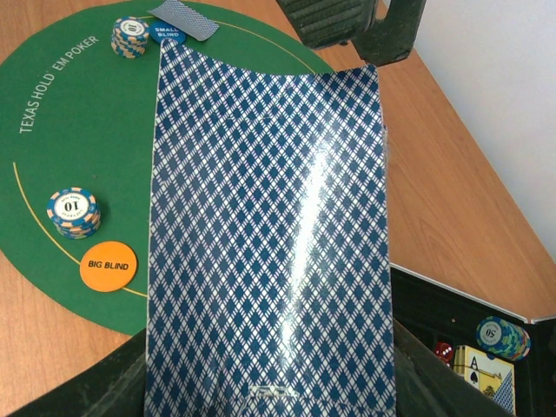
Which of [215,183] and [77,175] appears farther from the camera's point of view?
[77,175]

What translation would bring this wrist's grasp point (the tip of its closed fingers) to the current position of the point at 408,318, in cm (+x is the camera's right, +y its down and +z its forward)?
(14.3, 9.1, 27.8)

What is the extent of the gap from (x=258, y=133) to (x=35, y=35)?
47.4 centimetres

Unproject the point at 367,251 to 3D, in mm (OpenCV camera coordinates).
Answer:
(20, 10, 77)

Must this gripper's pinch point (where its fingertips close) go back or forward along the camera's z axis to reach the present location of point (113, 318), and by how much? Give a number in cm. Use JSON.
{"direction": "forward", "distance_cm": 20.8}

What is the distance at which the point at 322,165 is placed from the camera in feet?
0.27

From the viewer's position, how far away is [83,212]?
312 mm

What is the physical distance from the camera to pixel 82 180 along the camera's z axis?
1.142 feet

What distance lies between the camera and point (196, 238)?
7.4cm

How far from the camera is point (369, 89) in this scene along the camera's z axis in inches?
3.44

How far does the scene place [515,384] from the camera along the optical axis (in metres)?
0.36

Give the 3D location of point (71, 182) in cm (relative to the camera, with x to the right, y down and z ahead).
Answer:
(-21.0, -2.4, 34.4)

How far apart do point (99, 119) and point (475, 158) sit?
1.827 ft

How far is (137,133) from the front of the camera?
0.39m

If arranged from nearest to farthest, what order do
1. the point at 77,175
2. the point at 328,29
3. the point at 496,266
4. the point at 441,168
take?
1. the point at 328,29
2. the point at 77,175
3. the point at 496,266
4. the point at 441,168

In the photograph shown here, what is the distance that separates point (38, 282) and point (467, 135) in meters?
0.63

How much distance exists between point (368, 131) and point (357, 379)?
0.188ft

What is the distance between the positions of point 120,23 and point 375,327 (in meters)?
0.48

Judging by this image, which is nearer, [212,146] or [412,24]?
[212,146]

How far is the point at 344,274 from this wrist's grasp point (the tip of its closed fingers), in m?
0.03

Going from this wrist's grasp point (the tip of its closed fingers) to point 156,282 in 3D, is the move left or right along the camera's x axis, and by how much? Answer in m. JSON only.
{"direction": "left", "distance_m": 0.026}

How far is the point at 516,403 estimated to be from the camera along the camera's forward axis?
0.35 m

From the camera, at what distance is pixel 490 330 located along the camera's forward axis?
0.39 metres

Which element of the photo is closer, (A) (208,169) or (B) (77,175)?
(A) (208,169)

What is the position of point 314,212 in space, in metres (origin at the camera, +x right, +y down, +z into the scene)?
(0.009, 0.001, 0.081)

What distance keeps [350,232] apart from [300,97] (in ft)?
0.12

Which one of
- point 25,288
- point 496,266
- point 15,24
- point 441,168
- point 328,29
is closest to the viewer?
point 328,29
